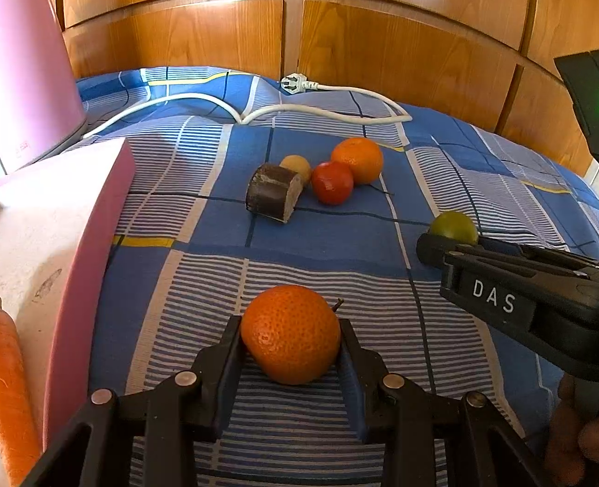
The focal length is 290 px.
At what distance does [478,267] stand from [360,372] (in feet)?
0.171

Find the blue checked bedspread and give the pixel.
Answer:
(336,253)

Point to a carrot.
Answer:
[3,392]

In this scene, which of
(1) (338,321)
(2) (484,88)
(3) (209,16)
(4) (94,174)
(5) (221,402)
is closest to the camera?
(5) (221,402)

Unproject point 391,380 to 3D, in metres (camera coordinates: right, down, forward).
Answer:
(0.027, 0.040, 0.074)

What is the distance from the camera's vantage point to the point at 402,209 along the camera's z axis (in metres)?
0.199

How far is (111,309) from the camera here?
0.114 metres

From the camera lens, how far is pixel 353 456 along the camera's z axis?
0.084m

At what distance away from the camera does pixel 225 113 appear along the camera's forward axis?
0.294 metres

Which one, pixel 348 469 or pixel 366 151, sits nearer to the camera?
pixel 348 469

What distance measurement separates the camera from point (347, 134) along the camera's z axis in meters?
0.256

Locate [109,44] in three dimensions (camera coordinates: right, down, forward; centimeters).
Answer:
(-28.8, -31.3, 28.4)

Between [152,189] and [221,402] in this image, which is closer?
[221,402]

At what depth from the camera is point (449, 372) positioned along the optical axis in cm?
11.3

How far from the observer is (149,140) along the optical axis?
0.211 metres

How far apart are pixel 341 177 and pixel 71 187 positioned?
0.697 feet

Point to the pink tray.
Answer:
[73, 253]

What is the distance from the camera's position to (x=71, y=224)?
14.7cm

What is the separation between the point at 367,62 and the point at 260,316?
15.59 inches

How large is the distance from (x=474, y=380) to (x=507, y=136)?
19.87 inches
